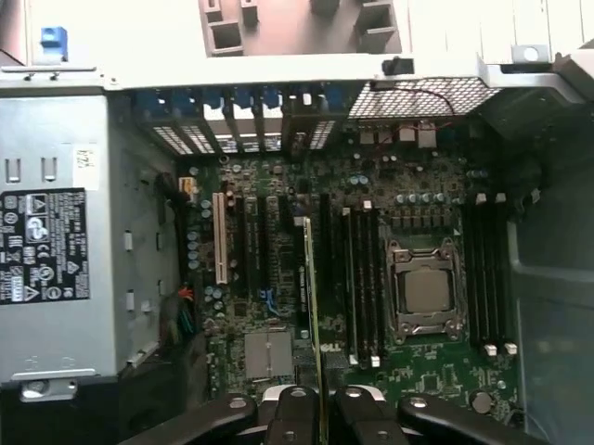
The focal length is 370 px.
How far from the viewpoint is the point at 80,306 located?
0.208m

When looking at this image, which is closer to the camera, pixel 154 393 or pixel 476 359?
pixel 154 393

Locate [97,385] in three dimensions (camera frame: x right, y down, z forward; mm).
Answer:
(-111, 88, 204)

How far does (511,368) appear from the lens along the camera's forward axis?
0.368m

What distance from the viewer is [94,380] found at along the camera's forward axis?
205 mm

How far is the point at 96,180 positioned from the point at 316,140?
181 millimetres

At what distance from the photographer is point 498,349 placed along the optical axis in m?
0.354

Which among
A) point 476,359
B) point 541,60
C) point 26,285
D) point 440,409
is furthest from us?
point 476,359

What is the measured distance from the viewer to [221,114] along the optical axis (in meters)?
0.258

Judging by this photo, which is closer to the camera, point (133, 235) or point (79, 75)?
point (79, 75)

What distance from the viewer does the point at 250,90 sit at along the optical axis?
238mm

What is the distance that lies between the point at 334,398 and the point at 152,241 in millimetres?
218

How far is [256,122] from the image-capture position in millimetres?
273

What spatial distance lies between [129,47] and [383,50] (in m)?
0.266

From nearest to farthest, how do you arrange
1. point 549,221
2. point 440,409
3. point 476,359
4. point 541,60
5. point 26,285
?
point 440,409
point 26,285
point 541,60
point 549,221
point 476,359

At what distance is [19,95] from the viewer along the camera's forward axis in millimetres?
209

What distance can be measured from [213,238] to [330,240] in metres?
0.114

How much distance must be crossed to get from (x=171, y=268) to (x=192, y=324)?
5.3 cm

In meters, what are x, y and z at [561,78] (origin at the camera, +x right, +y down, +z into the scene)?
(0.176, -0.099, 0.241)

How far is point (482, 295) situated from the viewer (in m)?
0.367

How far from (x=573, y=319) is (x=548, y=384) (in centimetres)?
7.5

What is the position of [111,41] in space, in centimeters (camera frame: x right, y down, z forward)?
(-19.0, -19.4, 37.7)

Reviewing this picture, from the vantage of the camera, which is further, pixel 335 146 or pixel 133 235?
pixel 335 146
